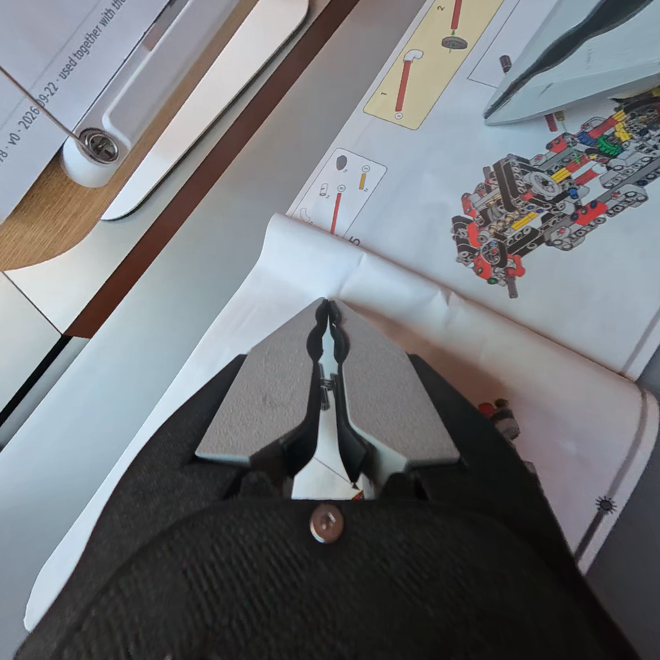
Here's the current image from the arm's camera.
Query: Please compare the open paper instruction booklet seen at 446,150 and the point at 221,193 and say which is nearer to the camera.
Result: the open paper instruction booklet seen at 446,150
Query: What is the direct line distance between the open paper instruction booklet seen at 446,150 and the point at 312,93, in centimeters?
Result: approx. 10.1 centimeters
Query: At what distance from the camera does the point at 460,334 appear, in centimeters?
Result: approx. 13.0 centimeters
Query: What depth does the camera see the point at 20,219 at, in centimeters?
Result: approx. 10.9 centimeters
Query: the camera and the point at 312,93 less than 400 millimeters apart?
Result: yes
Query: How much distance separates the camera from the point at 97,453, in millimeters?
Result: approx. 164 millimeters
